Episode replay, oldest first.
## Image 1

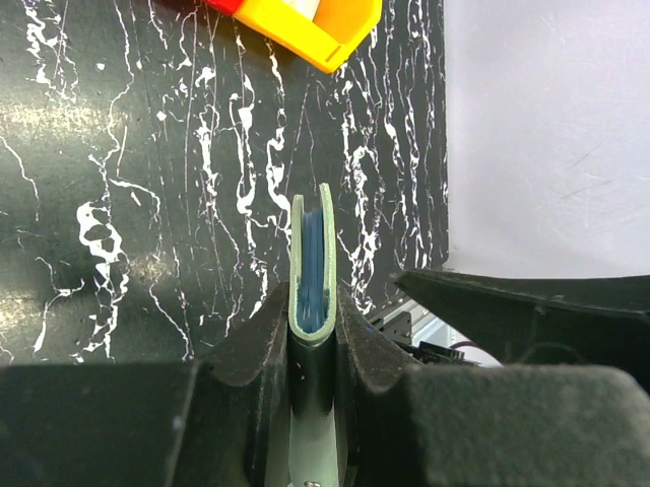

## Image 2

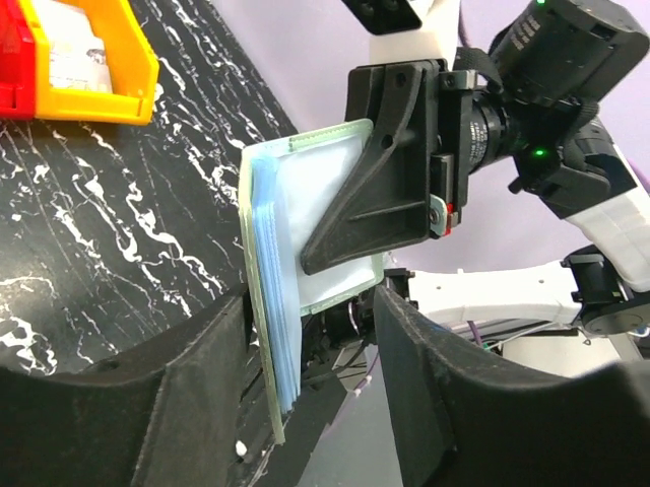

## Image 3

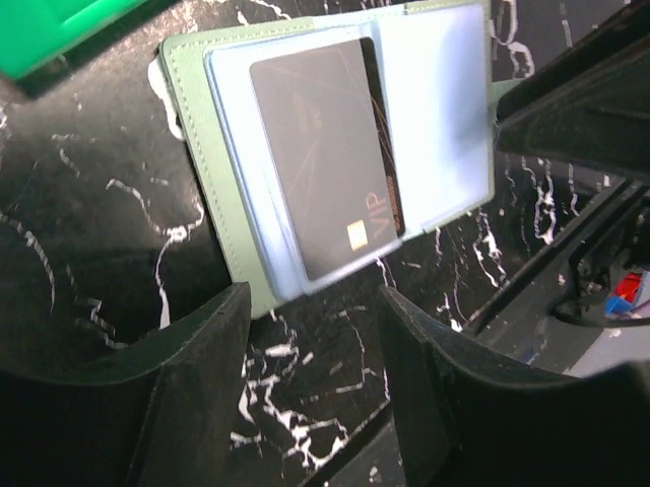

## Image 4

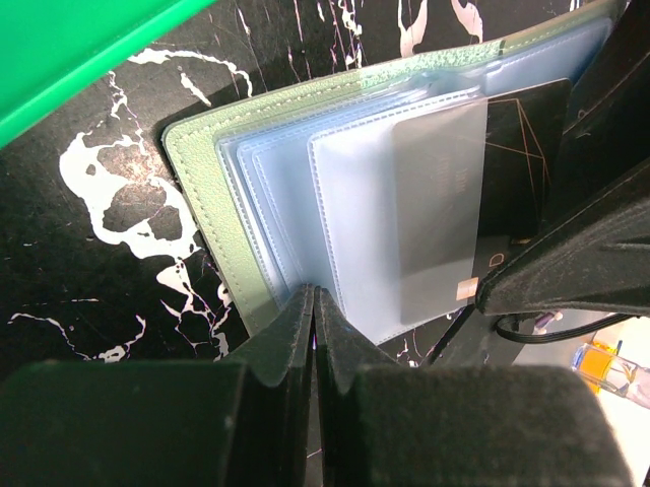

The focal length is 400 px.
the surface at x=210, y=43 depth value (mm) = 107
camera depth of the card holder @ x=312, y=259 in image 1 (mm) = 121
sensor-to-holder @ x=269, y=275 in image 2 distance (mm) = 134
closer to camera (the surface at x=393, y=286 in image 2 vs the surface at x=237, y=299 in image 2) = surface at x=237, y=299 in image 2
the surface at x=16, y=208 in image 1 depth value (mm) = 232
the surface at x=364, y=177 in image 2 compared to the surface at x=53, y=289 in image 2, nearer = surface at x=364, y=177 in image 2
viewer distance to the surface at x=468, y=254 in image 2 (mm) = 774
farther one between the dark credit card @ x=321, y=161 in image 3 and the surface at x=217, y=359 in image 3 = dark credit card @ x=321, y=161 in image 3
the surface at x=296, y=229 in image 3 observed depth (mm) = 157
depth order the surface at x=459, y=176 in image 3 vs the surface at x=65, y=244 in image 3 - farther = surface at x=459, y=176 in image 3
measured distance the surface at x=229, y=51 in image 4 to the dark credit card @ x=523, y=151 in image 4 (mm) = 94
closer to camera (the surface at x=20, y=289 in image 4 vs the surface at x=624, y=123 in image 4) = surface at x=20, y=289 in image 4
